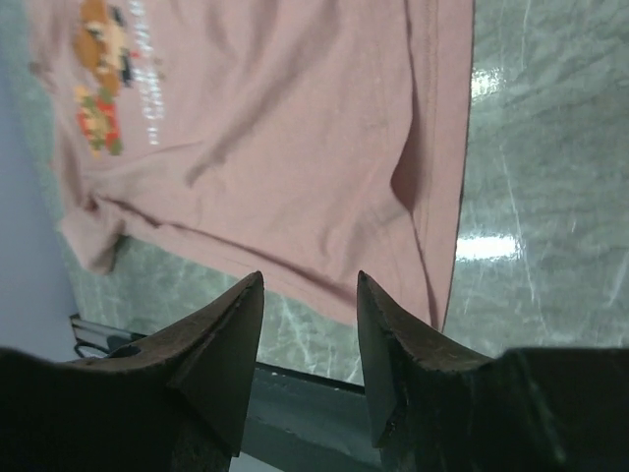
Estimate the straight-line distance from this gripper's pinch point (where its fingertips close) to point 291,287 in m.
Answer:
0.19

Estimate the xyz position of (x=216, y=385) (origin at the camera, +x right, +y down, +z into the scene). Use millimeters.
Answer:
(-24, 34, 87)

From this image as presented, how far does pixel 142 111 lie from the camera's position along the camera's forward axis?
16.52 inches

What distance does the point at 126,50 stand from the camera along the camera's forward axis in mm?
409

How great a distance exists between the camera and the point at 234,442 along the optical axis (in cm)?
10.3

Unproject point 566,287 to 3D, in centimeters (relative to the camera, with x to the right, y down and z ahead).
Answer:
(12.8, 2.8, 20.1)

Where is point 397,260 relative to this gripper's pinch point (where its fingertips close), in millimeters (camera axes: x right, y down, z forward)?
(56, -1, 112)

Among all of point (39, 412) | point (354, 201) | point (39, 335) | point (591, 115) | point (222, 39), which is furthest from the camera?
point (39, 335)

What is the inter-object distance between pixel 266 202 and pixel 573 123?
8.81 inches

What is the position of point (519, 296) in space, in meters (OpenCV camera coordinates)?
(0.111, 0.035, 0.217)

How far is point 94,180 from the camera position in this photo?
54.0 centimetres

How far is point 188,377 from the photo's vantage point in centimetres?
6.9

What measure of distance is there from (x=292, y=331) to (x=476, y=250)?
0.19 metres

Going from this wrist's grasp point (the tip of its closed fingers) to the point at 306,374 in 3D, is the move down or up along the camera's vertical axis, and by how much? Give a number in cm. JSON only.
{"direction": "down", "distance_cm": 11.0}

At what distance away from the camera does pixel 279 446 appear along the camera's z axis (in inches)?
15.91

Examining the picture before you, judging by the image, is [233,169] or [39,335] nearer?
[233,169]

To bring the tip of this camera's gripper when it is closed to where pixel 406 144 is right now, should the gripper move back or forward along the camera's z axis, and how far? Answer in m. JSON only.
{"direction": "forward", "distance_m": 0.088}

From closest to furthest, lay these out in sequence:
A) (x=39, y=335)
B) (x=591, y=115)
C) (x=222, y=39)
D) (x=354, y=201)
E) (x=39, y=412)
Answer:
(x=39, y=412) < (x=591, y=115) < (x=354, y=201) < (x=222, y=39) < (x=39, y=335)

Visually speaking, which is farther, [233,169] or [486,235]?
[233,169]

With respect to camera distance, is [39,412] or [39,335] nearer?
[39,412]

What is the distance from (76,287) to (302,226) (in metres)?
0.61

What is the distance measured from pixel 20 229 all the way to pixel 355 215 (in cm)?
73.4

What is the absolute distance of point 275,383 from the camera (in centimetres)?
38.2

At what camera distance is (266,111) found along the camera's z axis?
304mm

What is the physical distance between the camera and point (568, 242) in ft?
0.64

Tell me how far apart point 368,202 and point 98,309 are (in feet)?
1.97

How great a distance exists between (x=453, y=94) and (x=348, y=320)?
7.01 inches
